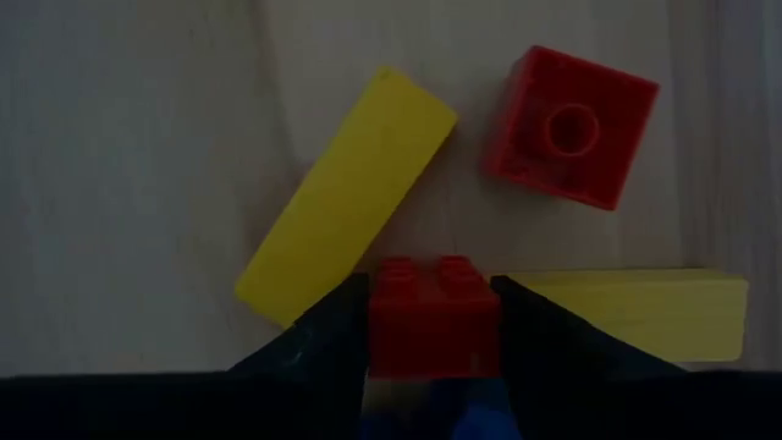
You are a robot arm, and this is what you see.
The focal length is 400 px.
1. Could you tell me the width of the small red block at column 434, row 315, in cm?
around 2.8cm
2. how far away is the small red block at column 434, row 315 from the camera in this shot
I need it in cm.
around 8.5cm
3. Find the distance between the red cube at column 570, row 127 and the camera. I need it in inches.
around 3.6in
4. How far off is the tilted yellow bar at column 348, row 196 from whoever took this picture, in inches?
around 3.9in
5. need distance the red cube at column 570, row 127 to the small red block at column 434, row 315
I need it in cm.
around 5.3cm
